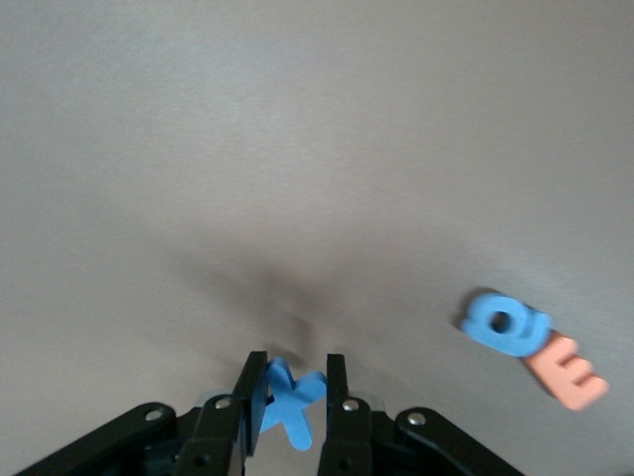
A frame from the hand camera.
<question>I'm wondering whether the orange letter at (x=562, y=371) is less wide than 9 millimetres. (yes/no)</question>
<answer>no</answer>
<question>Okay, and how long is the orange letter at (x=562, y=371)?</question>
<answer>34 millimetres</answer>
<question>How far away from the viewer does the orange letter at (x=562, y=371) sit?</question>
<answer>170 millimetres</answer>
